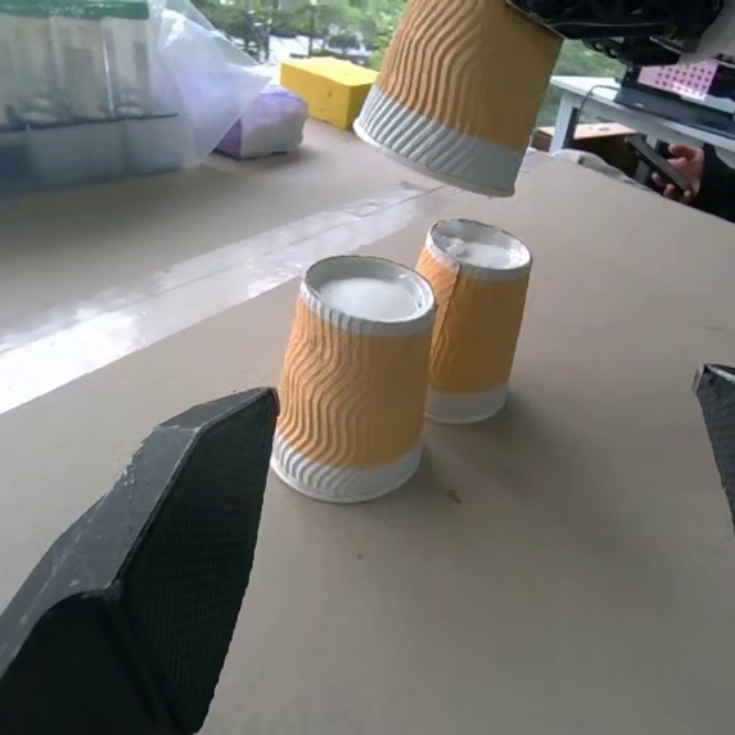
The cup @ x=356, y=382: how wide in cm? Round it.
6
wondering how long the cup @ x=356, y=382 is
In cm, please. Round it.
10
